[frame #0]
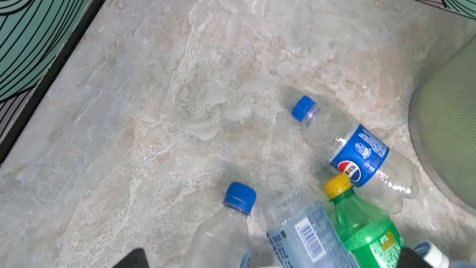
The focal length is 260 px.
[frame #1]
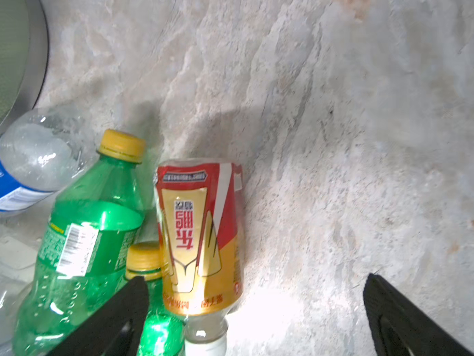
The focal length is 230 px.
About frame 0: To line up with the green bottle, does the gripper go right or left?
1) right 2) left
1
